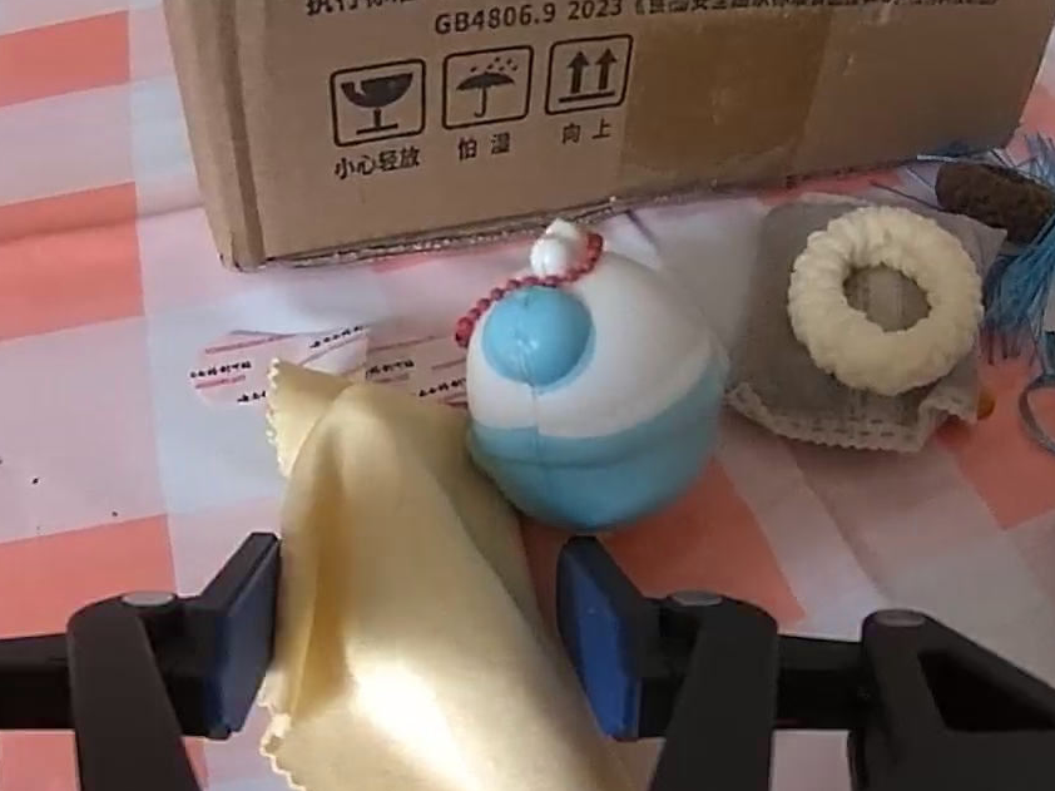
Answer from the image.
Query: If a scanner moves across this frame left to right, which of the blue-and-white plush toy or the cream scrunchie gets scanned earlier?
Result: the blue-and-white plush toy
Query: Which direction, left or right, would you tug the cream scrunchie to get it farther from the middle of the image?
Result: right
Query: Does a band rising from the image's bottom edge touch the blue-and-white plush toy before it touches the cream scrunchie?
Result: yes
